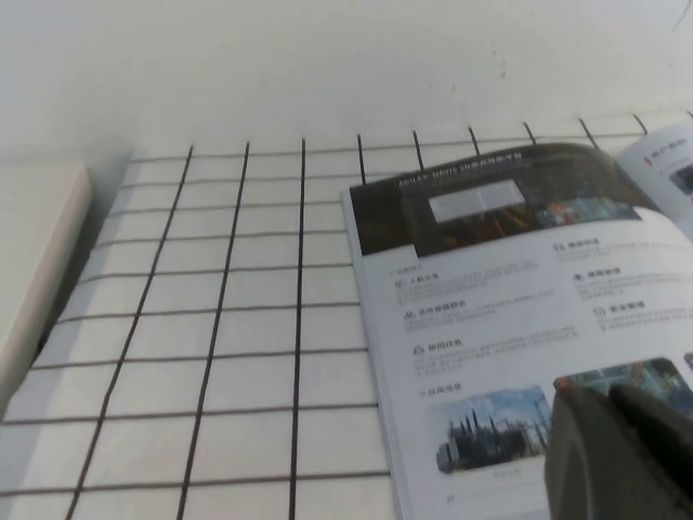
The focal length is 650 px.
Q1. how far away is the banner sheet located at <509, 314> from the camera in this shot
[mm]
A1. 378

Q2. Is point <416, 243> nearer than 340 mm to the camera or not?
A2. No.

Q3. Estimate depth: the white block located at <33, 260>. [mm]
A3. 457

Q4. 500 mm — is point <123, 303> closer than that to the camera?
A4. Yes.

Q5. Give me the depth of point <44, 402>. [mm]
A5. 350

